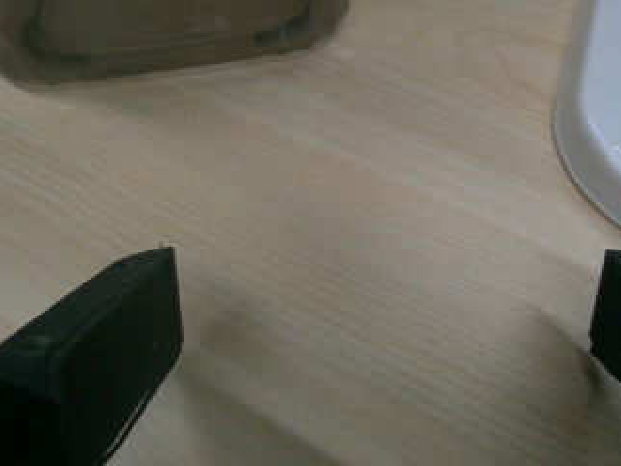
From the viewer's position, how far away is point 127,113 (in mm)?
142

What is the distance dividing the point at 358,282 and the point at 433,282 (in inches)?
0.76

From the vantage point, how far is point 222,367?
10.1 centimetres

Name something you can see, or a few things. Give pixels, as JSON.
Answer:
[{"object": "clear brown bin", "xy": [160, 33]}]

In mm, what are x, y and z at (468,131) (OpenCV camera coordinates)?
(49, -32, 127)

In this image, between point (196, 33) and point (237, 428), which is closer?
point (237, 428)

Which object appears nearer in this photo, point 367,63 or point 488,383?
point 488,383

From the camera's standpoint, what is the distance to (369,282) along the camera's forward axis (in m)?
0.108

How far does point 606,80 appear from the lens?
0.116m

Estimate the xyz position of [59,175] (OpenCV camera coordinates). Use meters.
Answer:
(-0.075, -0.017, 0.132)

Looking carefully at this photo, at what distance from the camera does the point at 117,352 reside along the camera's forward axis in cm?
6.5

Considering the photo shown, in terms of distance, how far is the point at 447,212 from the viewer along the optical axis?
115 millimetres

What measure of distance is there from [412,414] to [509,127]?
0.090 m

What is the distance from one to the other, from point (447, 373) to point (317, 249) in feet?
0.147

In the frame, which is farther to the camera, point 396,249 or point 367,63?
point 367,63

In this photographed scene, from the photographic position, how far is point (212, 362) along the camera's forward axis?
0.336 feet

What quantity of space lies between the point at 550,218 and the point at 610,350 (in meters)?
0.046

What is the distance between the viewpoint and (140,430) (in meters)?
0.097
